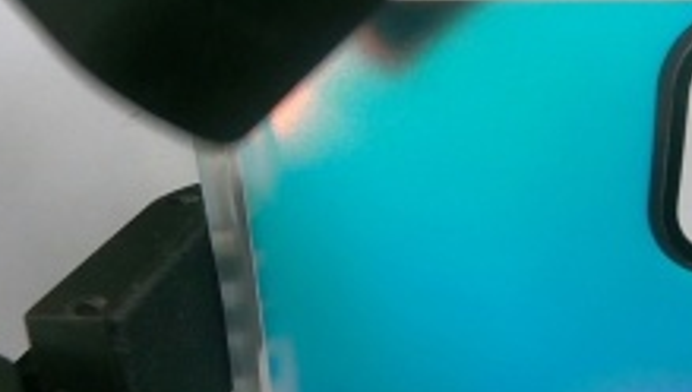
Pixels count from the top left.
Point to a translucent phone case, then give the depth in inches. [510, 327], 2.9 inches
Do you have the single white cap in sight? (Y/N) N
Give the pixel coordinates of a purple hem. I can't see the purple hem here.
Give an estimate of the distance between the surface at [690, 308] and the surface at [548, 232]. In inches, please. 0.7 inches
